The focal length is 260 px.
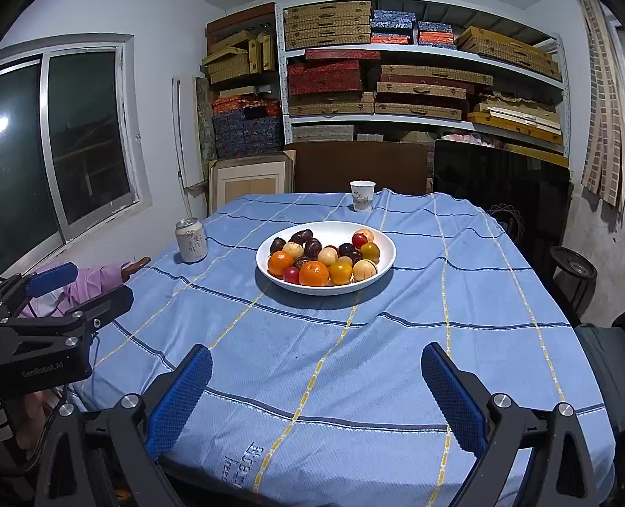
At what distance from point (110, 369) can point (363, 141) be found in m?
1.59

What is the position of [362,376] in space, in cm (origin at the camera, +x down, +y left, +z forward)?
(13.8, -5.6, 26.9)

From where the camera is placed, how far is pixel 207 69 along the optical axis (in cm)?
153.1

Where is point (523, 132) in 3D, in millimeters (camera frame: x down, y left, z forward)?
(-758, -1246, 1063)

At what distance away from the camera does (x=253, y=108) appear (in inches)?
68.04

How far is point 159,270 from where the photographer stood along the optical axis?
52.1cm

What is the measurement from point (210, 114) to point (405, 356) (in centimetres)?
204.7

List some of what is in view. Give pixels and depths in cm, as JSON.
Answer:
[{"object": "cup", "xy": [362, 195], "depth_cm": 72.7}, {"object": "can", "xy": [191, 240], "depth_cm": 52.8}]

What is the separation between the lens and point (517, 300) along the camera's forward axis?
340mm

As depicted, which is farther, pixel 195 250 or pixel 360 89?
pixel 360 89

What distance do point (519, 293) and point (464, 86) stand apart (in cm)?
148.2

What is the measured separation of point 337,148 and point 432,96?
0.68 meters

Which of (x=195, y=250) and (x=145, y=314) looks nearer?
(x=145, y=314)

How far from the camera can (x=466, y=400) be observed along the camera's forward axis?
6.5cm

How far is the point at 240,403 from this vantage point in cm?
24.1

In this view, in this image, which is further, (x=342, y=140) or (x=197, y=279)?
(x=342, y=140)

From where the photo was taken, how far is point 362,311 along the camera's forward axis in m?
0.38

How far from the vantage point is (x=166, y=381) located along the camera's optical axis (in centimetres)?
7.7
